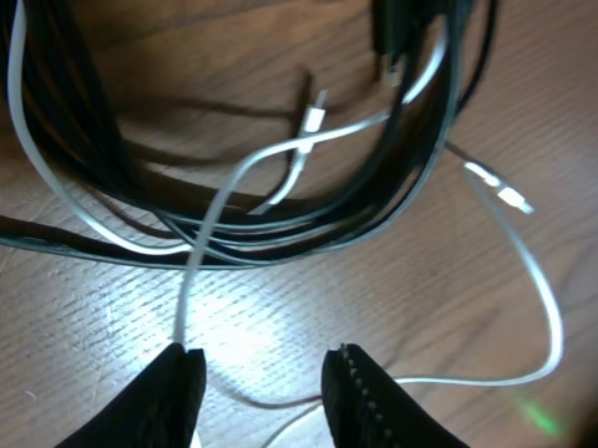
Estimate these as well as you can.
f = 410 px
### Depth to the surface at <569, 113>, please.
22.2 cm

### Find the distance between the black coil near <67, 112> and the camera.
11.8 cm

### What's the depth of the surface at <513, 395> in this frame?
28.4 cm

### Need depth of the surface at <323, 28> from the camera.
14.9 cm

